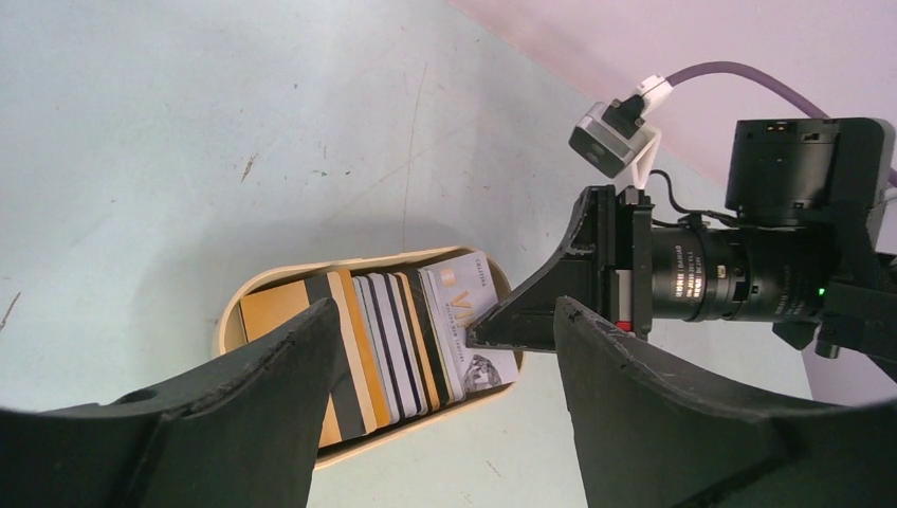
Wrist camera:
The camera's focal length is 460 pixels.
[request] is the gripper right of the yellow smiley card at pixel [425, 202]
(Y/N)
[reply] No yellow smiley card in view.
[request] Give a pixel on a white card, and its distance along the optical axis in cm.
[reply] [476, 311], 29 cm
